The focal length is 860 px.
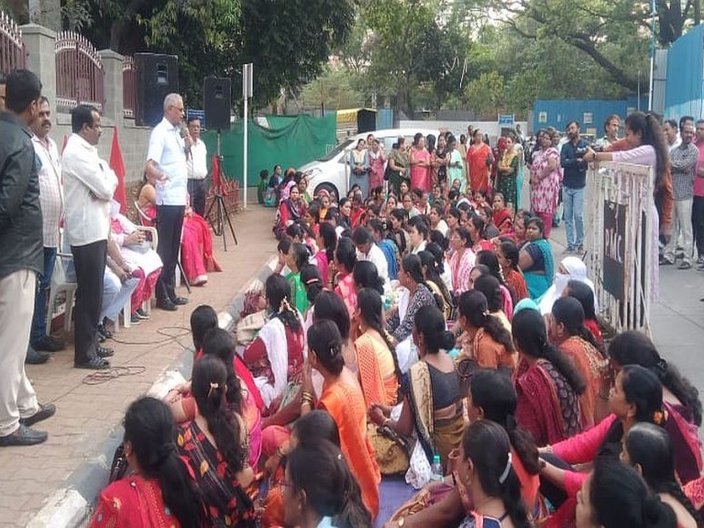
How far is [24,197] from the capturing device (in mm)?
4401

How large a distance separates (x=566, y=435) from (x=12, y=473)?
2.62m

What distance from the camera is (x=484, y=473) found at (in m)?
2.77

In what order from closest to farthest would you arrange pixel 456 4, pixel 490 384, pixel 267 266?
1. pixel 490 384
2. pixel 267 266
3. pixel 456 4

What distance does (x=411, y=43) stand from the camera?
3557 cm

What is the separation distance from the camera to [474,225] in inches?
320

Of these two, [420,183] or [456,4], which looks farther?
[456,4]

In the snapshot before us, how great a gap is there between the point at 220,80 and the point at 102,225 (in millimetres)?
8971

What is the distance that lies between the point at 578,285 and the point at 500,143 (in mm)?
10315

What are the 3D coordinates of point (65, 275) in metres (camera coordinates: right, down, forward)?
(-2.16, 0.09, 6.50)

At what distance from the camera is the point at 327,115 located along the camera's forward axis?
2420 cm

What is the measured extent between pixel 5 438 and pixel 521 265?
4.12 metres

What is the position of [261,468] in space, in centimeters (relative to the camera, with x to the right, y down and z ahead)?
(-45, 101, 426)

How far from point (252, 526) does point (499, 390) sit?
1.11 metres

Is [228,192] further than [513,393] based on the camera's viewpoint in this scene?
Yes

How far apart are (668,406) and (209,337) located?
2086mm

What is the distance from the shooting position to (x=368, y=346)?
4684mm

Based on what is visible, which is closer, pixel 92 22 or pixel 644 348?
pixel 644 348

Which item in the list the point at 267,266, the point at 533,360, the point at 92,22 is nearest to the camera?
the point at 533,360

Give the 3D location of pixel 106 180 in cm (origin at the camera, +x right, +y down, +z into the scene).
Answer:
(-163, -56, 575)

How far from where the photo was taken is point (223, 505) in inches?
128

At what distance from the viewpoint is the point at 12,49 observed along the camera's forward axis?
29.7ft

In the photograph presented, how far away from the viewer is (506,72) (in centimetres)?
4052
